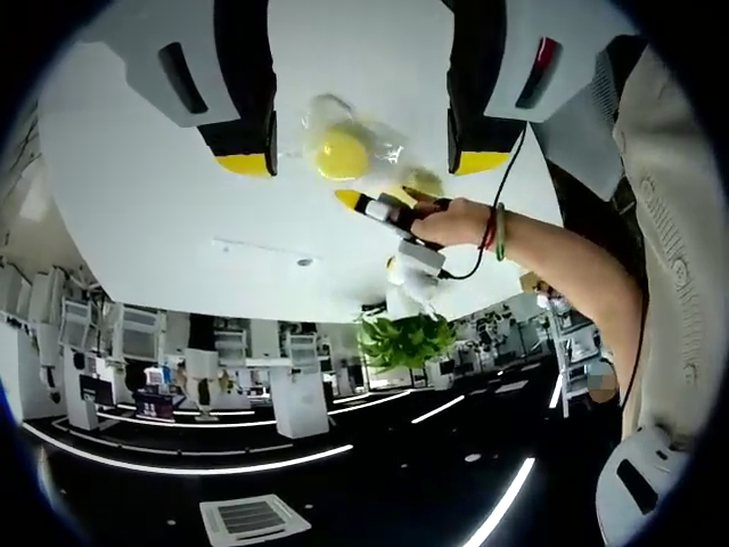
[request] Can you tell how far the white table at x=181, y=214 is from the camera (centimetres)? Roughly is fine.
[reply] It's about 35 centimeters away.
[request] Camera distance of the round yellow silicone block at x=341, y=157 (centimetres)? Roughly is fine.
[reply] About 29 centimeters from the camera.
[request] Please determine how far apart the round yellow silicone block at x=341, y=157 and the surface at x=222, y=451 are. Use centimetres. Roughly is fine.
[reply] About 611 centimeters, straight-line.
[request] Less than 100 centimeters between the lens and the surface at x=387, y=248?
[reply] Yes
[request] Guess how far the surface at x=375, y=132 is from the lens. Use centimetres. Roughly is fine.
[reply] Roughly 30 centimeters.
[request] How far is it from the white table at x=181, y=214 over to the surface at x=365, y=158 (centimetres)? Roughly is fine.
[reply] Just about 36 centimeters.
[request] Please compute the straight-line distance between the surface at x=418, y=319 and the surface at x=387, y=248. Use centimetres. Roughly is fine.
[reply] Estimated: 34 centimeters.
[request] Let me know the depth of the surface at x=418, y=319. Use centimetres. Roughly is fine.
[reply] 85 centimeters from the camera.
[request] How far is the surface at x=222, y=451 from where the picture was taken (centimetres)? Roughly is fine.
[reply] 362 centimeters from the camera.
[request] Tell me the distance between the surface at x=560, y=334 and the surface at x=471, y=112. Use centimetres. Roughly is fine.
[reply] Around 247 centimeters, point to point.
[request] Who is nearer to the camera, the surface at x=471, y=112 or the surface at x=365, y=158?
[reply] It's the surface at x=471, y=112.
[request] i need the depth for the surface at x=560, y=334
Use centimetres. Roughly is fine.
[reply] Somewhere near 163 centimeters.
